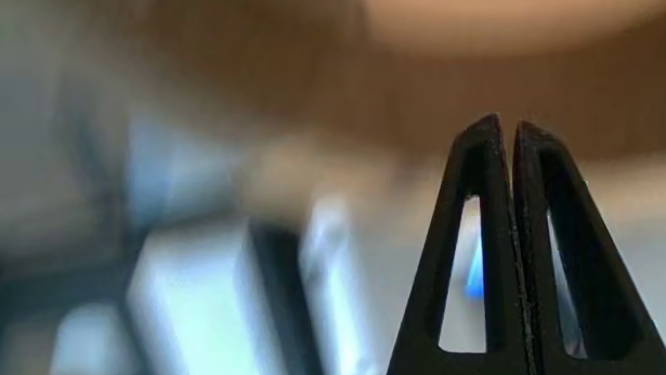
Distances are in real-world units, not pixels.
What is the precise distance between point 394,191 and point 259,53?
6.7cm

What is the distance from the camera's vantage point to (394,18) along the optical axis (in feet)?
1.001

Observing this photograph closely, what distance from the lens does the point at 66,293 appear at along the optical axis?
389 mm

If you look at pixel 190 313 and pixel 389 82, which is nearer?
pixel 389 82

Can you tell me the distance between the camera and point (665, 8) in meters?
0.297

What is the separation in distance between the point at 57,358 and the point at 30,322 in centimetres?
2.6

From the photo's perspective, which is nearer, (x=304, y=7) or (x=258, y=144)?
(x=258, y=144)

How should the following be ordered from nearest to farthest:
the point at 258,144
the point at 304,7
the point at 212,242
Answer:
the point at 258,144 < the point at 304,7 < the point at 212,242

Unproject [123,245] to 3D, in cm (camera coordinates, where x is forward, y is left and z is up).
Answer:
(38.1, 10.3, -2.8)

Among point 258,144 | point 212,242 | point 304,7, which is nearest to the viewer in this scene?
point 258,144

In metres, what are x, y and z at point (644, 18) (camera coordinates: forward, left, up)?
(0.298, -0.140, 0.076)

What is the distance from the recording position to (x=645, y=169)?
23.4 cm

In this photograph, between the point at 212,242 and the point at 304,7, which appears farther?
the point at 212,242

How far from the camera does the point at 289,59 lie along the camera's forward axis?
0.254 meters

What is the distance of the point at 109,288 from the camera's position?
0.388 m

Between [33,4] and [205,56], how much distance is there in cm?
5.2

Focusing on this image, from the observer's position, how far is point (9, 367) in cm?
41.1

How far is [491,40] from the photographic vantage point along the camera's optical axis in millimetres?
302

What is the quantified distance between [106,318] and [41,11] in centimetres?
24.5

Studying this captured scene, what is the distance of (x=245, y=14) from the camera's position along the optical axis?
0.257m

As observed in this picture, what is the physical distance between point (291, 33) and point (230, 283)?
0.553 feet

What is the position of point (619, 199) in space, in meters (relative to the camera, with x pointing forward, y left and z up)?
(0.233, -0.099, -0.004)

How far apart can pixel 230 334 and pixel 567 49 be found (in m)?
0.241
